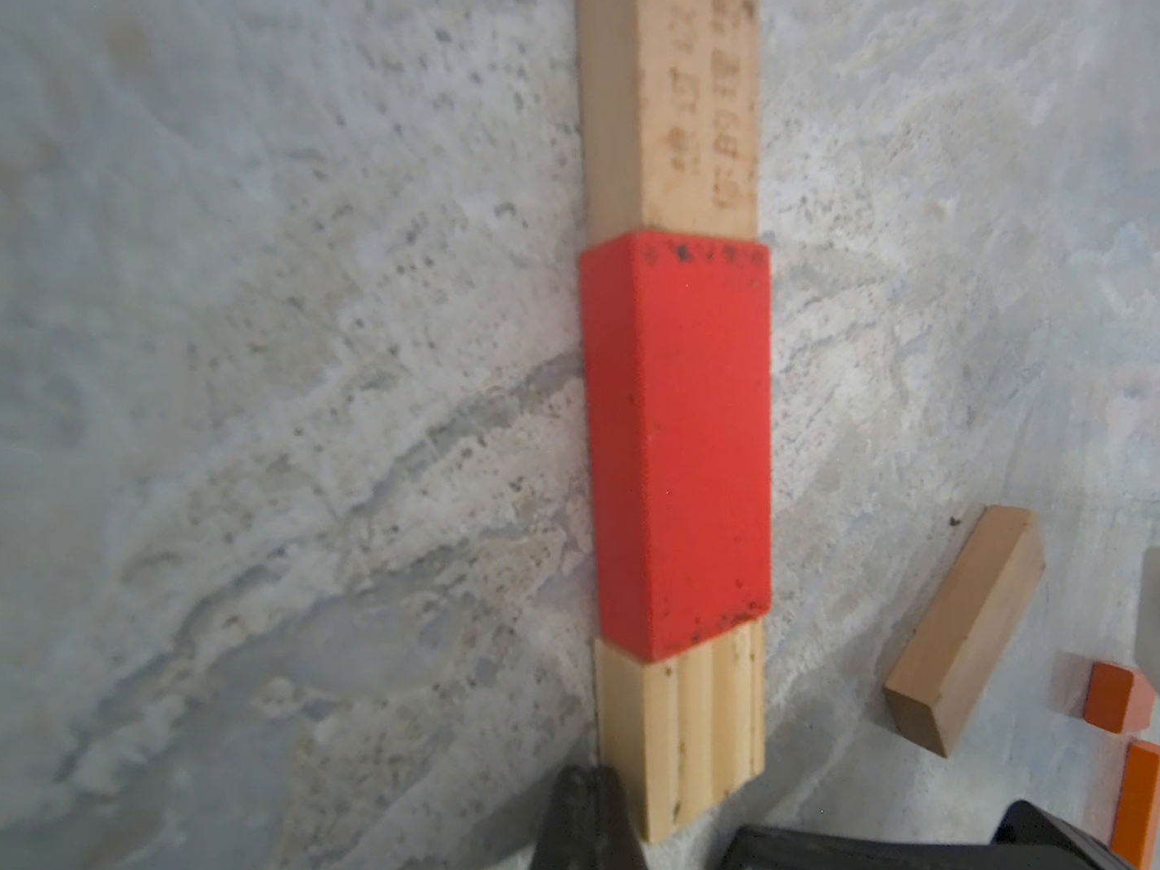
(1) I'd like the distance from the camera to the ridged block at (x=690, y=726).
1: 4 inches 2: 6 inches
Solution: 1
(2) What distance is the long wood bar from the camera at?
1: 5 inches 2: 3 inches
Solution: 2
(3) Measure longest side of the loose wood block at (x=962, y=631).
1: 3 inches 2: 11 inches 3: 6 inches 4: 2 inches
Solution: 1
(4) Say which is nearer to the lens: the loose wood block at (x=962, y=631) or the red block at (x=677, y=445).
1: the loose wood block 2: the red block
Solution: 2
